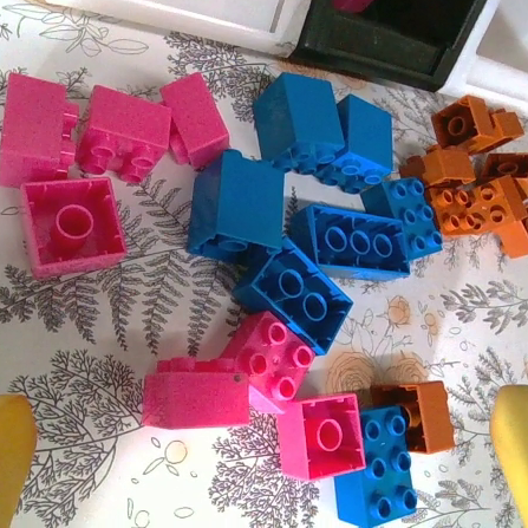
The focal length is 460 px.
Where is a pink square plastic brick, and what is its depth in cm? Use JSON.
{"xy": [72, 223], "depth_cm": 17.2}
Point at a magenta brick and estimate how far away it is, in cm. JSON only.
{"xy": [38, 149], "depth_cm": 15.9}
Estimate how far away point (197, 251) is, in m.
0.21
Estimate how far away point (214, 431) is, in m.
0.19
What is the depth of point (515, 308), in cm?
32.7
